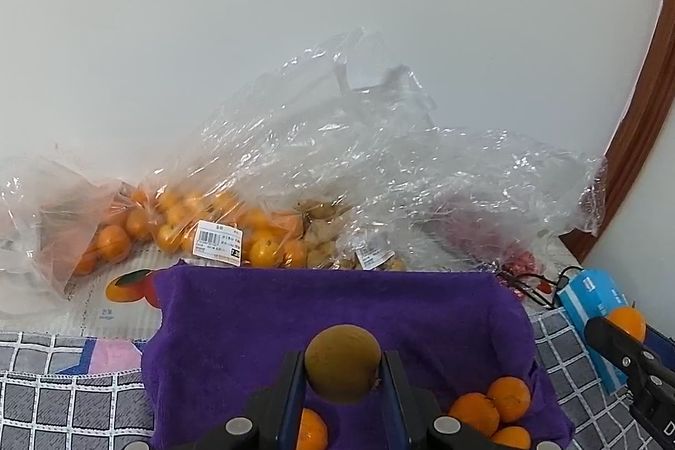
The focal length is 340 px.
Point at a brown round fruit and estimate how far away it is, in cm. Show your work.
Position in the image: (343, 362)
Opposite edges: (342, 325), (342, 404)
Apparent size = 404 − 325 = 79 px
Actual size ≈ 2.8 cm
Distance from the camera = focal length × actual size ÷ apparent size = 340 × 2.8 ÷ 79 = 12.1 cm
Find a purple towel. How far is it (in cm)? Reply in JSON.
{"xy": [402, 311], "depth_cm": 34.2}
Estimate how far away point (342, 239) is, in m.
0.348
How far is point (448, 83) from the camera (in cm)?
35.5
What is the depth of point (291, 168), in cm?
33.2
